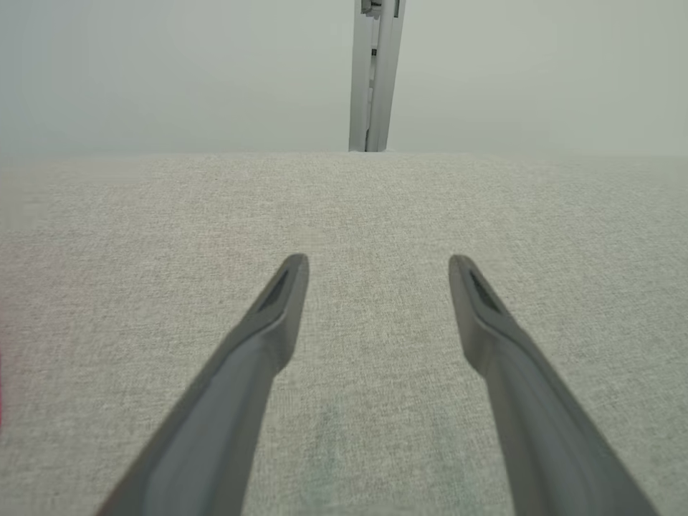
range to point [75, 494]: 0.132 m
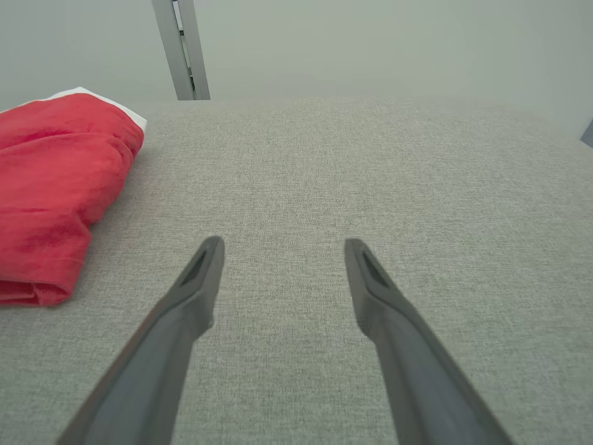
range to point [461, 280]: 0.185 m
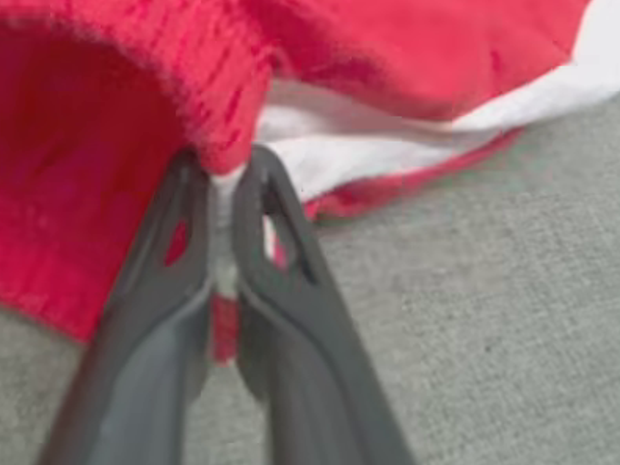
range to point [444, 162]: 0.166 m
